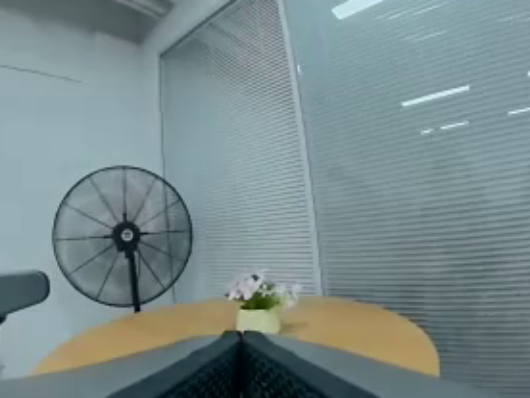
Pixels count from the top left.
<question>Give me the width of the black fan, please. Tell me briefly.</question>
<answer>Around 75 cm, I'd say.</answer>
